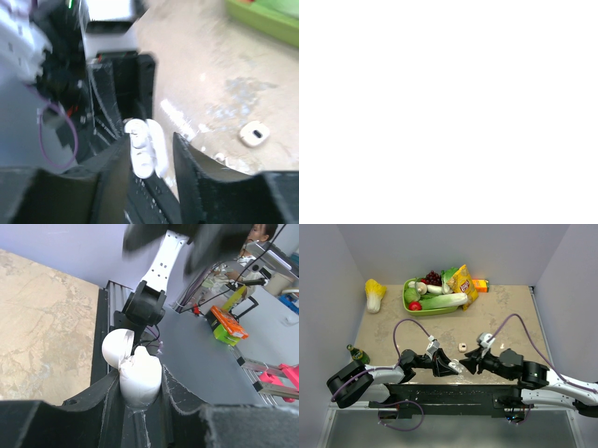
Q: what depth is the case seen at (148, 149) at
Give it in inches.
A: 7.9 inches.
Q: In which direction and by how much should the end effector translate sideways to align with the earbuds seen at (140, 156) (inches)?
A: Left 0.5 inches.
